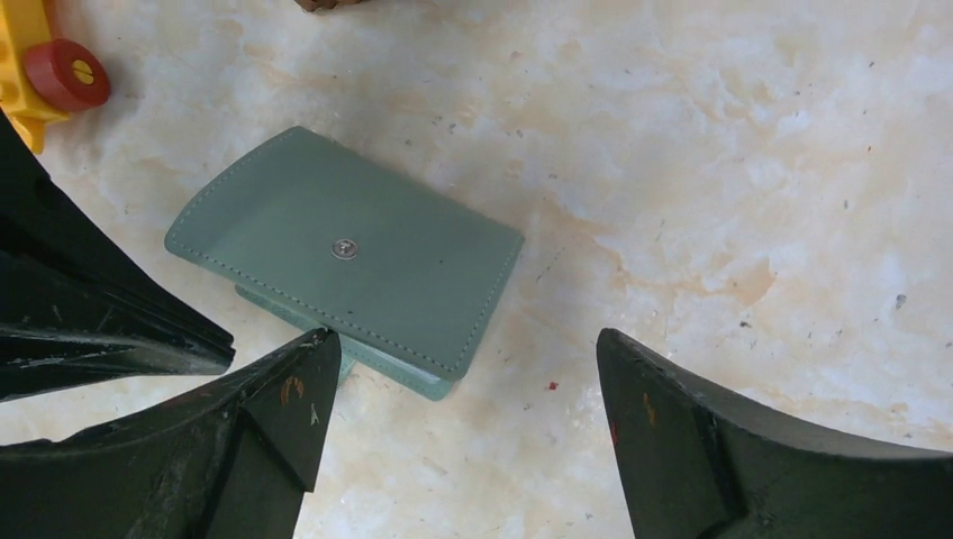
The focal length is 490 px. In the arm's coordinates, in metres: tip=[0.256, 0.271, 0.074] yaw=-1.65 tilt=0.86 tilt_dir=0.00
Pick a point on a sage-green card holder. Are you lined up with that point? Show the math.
Sage-green card holder: pixel (352, 252)
Spot straight below the gripper: (463, 339)
Gap right in the image ~ -0.037 m
Gap up in the image ~ 0.027 m
Image right, in the arm's axes = (cos(yaw), sin(yaw)) = (cos(-1.65), sin(-1.65)) = (-0.079, -0.997)
Image up, in the arm's axes = (-sin(yaw), cos(yaw)) = (0.997, -0.079)
Move = gap right * image right + gap up * image up = -0.037 * (-0.079, -0.997) + 0.027 * (0.997, -0.079) = (0.030, 0.035) m
Goal = tip + move = (0.256, 0.271) + (0.030, 0.035) = (0.286, 0.306) m
Length of the move = sqrt(0.030**2 + 0.035**2) = 0.046 m
Lined up (within 0.02 m)? 0.046 >= 0.02, so no
